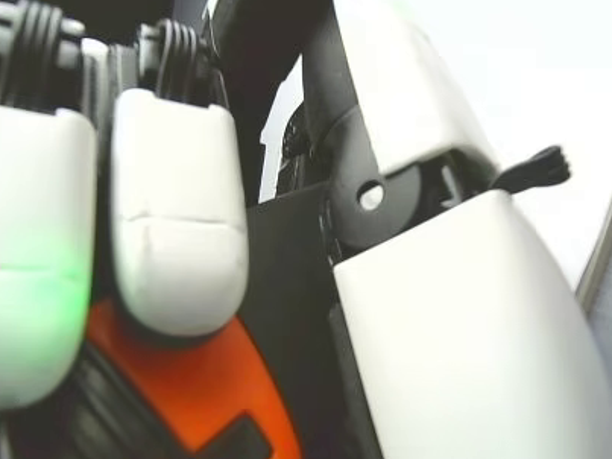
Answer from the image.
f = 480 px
Along the camera's viewing axis, the point at <608, 259> is one hundred thirty-four millimetres out.
As far as I can tell, the point at <550, 98> is one hundred fifty-five millimetres from the camera.
The camera is separated from the point at <503, 50> by one hundred seventy-three millimetres.
The camera is separated from the point at <573, 113> by one hundred forty-seven millimetres.
Of the point at <488, 31> and the point at <577, 196>, the camera is farther from the point at <488, 31>.
The camera is separated from the point at <555, 3> by one hundred fifty-eight millimetres.
